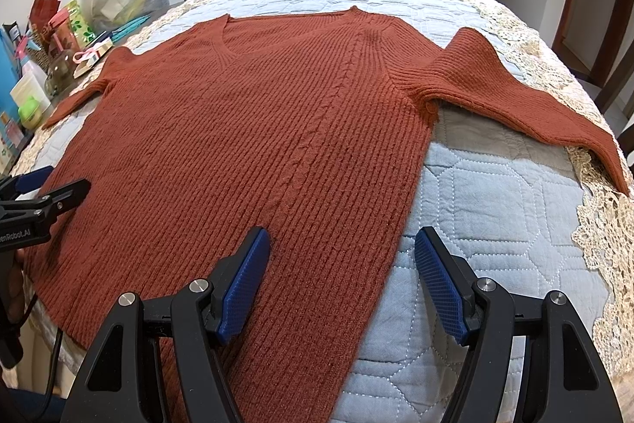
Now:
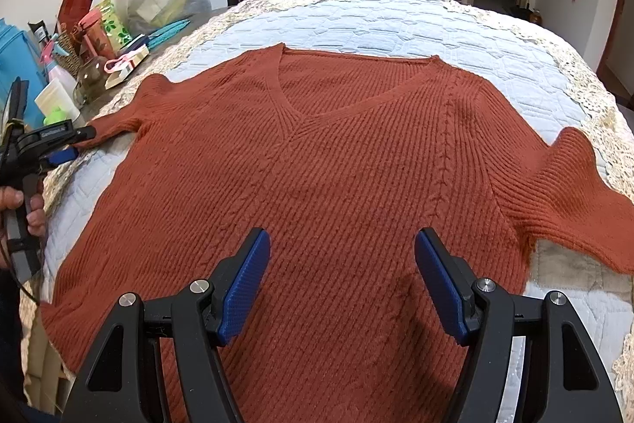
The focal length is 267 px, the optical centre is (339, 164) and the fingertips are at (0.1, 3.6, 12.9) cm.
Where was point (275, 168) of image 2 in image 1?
[212, 86]
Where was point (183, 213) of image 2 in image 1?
[138, 128]
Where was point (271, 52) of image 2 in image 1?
[218, 22]
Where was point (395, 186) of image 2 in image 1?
[304, 83]
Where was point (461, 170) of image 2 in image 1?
[362, 68]
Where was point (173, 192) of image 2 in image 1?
[132, 118]
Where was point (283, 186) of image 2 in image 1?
[216, 94]
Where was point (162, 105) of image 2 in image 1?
[126, 68]
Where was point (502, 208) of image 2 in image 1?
[397, 85]
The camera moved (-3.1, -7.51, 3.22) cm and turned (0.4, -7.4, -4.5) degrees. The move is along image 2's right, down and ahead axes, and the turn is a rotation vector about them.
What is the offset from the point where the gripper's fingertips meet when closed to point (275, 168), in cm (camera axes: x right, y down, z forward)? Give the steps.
In image 1: (212, 86)
Lens distortion: too large to triangulate
Estimated depth ≈ 18.2 cm
Right of the camera = (x - centre x) * depth / focal length = (275 - 339) * 18.2 / 267 = -4.4 cm
Down from the camera = (y - centre y) * depth / focal length = (168 - 164) * 18.2 / 267 = 0.3 cm
Offset = (right, down, depth) - fingertips = (-4.4, 0.3, 18.2) - (0.1, 3.6, 12.9) = (-4.5, -3.3, 5.3) cm
Between the fingers? no
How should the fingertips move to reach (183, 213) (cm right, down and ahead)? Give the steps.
In image 1: (138, 128)
Lens distortion: too large to triangulate
Estimated depth ≈ 16.2 cm
Right of the camera ≈ -10.9 cm
Down from the camera ≈ 3.4 cm
Offset = (right, down, depth) - fingertips = (-10.9, 3.4, 16.2) - (0.1, 3.6, 12.9) = (-11.0, -0.2, 3.3) cm
Between the fingers? no
